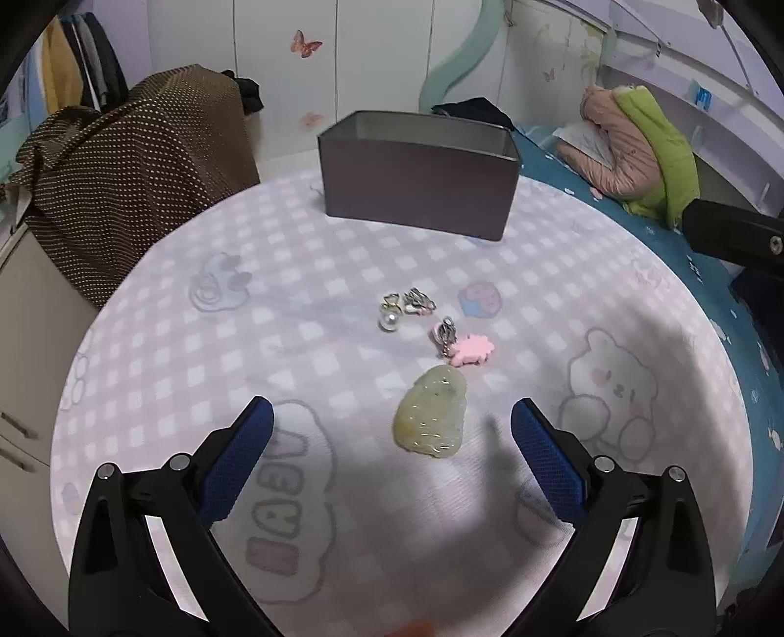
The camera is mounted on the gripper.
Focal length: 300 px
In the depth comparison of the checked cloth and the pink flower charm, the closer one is the pink flower charm.
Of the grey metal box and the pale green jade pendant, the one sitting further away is the grey metal box.
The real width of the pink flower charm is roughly 0.6 in.
